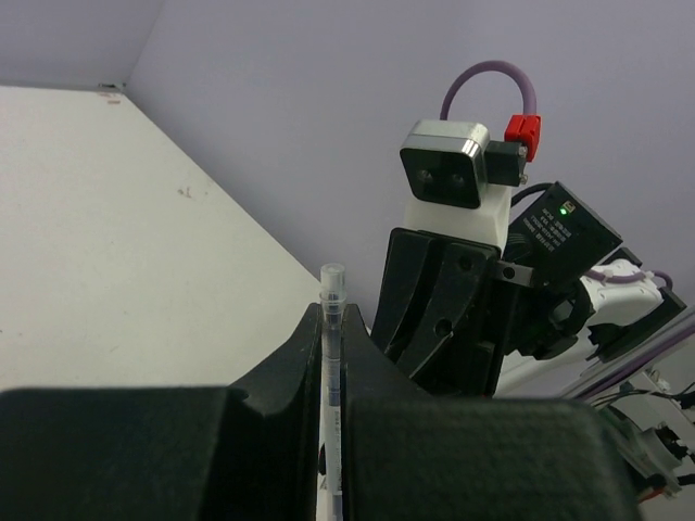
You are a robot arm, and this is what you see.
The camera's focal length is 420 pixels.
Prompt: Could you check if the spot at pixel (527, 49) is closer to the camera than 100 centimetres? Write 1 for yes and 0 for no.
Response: 1

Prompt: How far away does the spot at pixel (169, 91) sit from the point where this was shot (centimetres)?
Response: The spot at pixel (169, 91) sits about 83.0 centimetres away.

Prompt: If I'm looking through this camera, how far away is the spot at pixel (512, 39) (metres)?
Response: Estimated at 0.630 metres.

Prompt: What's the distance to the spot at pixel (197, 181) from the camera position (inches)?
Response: Somewhere near 30.1 inches.

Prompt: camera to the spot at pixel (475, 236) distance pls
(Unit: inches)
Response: It's about 9.0 inches away.

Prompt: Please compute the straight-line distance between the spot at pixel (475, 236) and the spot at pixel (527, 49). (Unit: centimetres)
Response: They're about 54.0 centimetres apart.

